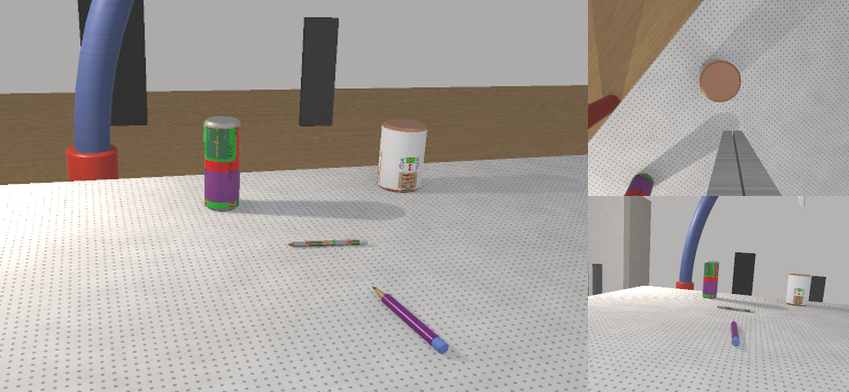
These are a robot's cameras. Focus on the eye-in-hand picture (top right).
distance camera the spot at (678,32)
approx. 410 mm

how far behind the can at (719,80), depth-wise, is the spot at (604,77)?
approx. 710 mm

does the spot at (699,167) exceed 900 mm in distance from the camera
Answer yes or no.
no

Tell me the distance between the camera and the spot at (812,141).
approx. 512 mm

